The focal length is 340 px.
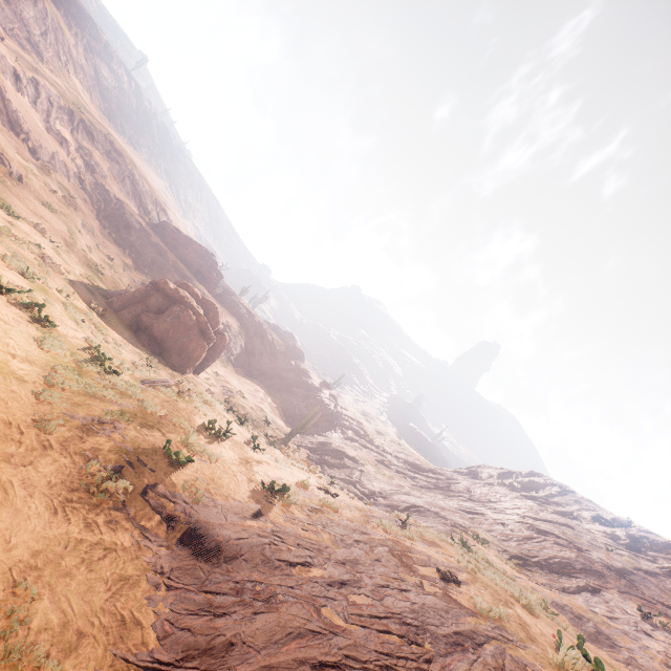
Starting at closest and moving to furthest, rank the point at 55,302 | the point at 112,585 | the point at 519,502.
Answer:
the point at 112,585, the point at 55,302, the point at 519,502

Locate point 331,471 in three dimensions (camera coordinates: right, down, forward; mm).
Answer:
(-368, 13620, 33656)

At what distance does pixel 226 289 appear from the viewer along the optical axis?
201 ft

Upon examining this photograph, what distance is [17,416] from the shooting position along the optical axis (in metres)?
6.32

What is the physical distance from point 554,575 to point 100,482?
2417 centimetres

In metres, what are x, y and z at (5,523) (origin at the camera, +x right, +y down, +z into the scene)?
(-4.48, 2.55, 4.55)

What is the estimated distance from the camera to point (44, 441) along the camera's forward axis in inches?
249

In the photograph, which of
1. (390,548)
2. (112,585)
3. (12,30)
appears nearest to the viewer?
(112,585)

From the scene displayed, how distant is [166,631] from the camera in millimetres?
4758

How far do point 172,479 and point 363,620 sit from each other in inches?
185

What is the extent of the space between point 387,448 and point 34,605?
4955 centimetres

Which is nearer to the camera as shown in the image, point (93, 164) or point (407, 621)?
point (407, 621)

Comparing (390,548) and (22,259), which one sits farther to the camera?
(22,259)

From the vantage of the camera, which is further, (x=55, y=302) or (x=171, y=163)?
(x=171, y=163)

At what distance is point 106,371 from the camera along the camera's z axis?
1078cm

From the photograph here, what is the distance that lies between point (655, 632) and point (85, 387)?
25.2 meters

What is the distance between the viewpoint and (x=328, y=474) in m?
32.9

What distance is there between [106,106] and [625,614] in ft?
315

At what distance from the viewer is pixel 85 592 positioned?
4629mm

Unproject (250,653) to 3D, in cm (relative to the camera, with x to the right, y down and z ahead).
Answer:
(-116, 430, 454)

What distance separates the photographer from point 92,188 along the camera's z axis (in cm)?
4153

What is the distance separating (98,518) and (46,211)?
2949 centimetres

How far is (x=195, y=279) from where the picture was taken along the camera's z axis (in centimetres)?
4984
